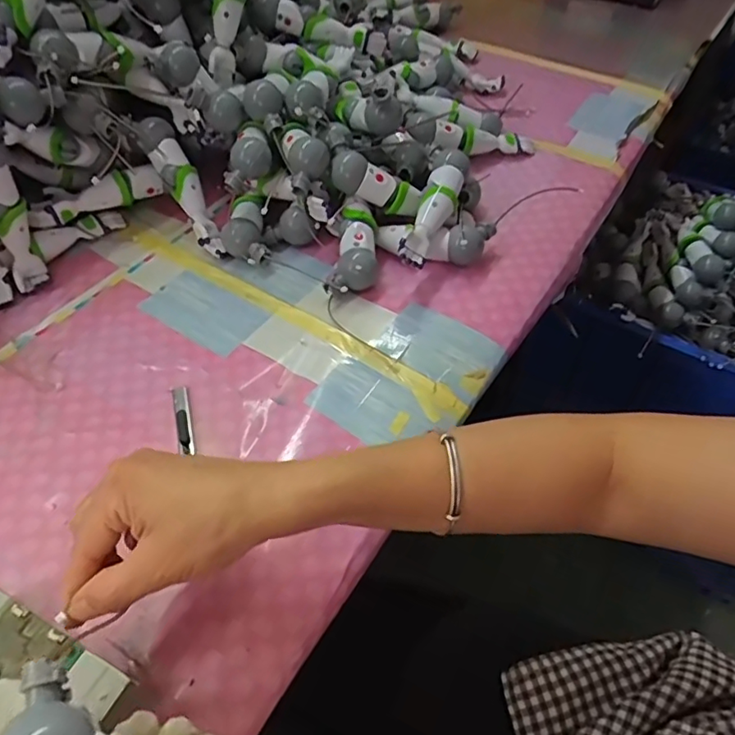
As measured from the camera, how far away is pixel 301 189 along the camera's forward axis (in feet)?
1.662

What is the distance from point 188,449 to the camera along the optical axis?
416 millimetres

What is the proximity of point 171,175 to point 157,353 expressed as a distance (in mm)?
187

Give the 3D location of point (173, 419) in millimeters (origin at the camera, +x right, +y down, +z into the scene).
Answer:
(-146, 39, 432)

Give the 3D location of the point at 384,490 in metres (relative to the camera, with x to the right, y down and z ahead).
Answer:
(0.009, 0.063, 0.298)

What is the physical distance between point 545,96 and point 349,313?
22.04 inches

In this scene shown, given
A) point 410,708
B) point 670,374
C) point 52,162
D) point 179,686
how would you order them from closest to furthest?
1. point 179,686
2. point 410,708
3. point 52,162
4. point 670,374

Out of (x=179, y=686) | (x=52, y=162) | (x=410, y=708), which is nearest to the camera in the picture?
(x=179, y=686)

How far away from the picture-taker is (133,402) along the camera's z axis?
447mm

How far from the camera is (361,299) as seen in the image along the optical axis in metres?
0.515

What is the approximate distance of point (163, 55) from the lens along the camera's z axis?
20.93 inches

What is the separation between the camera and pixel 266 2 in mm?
632

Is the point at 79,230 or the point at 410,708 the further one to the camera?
the point at 79,230

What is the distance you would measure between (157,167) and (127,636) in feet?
1.370

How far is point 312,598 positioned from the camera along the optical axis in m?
0.353

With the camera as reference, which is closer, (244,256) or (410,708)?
(410,708)

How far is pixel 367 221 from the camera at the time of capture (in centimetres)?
52.4

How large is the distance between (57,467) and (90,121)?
30.8cm

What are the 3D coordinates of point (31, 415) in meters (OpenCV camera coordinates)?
(-0.251, 0.036, 0.429)

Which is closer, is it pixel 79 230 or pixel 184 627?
pixel 184 627

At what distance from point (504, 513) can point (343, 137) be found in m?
0.370

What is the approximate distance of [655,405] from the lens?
30.18 inches

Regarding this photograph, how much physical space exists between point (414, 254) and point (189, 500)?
11.75 inches
